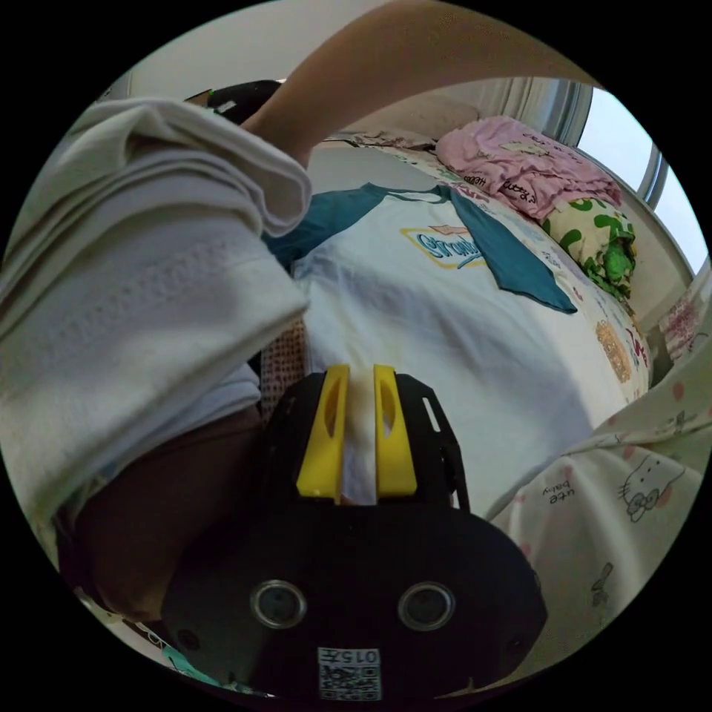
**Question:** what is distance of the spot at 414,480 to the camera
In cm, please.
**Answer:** 6.4

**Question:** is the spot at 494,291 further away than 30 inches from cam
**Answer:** Nope

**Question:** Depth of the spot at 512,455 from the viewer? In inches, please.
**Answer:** 7.6

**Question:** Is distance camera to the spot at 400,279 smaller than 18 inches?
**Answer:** Yep

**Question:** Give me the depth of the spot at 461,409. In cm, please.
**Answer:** 21.5

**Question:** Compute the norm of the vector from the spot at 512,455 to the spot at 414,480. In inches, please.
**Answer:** 8.6

